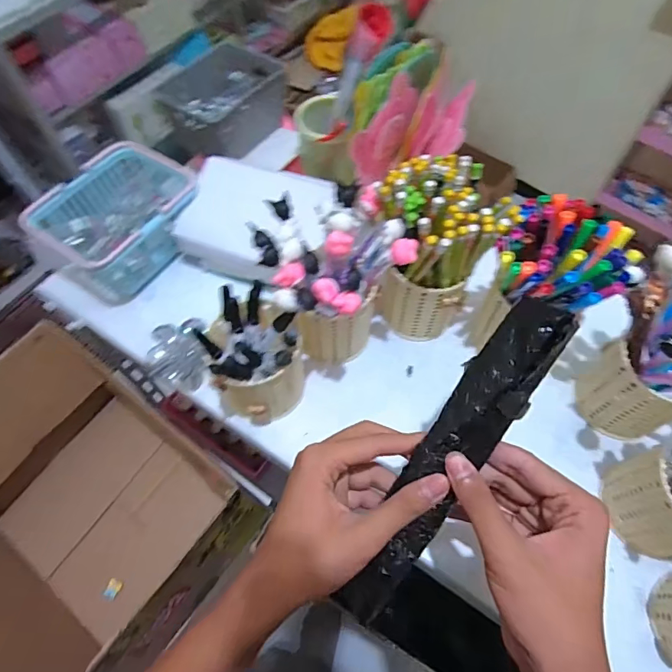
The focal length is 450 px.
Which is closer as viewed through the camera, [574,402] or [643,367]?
[643,367]

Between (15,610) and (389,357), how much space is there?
630 millimetres

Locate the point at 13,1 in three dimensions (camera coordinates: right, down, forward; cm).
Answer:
(-71.8, -74.3, 100.1)

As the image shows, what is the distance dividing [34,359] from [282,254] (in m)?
0.53

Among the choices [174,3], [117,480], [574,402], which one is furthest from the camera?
[174,3]

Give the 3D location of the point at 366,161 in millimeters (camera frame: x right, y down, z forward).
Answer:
(30, -170, 436)

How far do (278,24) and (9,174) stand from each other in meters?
1.08

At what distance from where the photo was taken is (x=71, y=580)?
71.9 centimetres

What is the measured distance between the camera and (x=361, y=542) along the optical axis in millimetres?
286

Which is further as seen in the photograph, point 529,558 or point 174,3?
point 174,3

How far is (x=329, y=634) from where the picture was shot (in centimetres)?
125.0

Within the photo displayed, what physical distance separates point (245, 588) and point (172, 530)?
58.6 cm

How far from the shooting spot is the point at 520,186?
1.87 meters

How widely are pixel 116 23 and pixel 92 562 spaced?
50.53 inches

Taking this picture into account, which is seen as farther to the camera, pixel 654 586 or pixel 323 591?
pixel 654 586

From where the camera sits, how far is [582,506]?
0.27 meters

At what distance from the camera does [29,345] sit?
2.189 ft

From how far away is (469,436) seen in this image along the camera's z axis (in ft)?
0.95

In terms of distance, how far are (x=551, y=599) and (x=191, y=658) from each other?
218 millimetres

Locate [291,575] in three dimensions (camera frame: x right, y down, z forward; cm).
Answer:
(-2.8, 14.8, 27.8)

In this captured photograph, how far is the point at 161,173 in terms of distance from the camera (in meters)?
0.57

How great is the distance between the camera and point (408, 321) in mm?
490

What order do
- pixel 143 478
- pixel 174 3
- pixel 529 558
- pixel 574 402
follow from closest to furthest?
pixel 529 558, pixel 574 402, pixel 143 478, pixel 174 3
